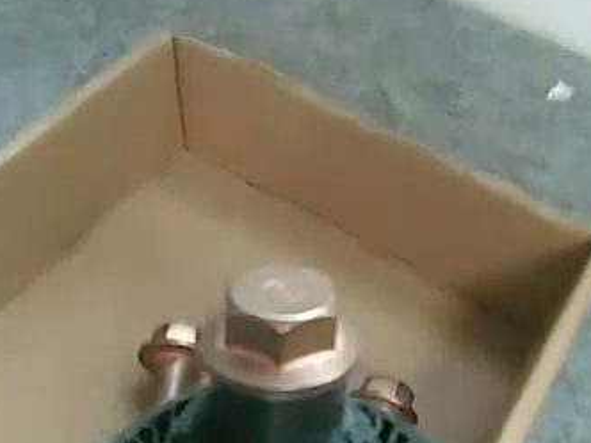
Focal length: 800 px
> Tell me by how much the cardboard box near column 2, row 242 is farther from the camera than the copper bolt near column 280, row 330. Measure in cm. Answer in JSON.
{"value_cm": 13.7}
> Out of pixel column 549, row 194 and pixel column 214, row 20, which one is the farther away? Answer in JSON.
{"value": "pixel column 214, row 20"}
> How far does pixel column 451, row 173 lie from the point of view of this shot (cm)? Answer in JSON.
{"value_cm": 22.5}
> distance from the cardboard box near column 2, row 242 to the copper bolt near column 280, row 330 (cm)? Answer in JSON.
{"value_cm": 15.9}
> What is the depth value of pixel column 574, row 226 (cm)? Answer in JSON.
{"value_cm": 21.4}
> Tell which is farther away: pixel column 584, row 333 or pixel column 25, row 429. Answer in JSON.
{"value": "pixel column 584, row 333"}
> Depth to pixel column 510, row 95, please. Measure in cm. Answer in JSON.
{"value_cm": 32.5}
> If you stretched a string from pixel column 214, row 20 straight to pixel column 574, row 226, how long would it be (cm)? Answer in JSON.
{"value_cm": 19.2}
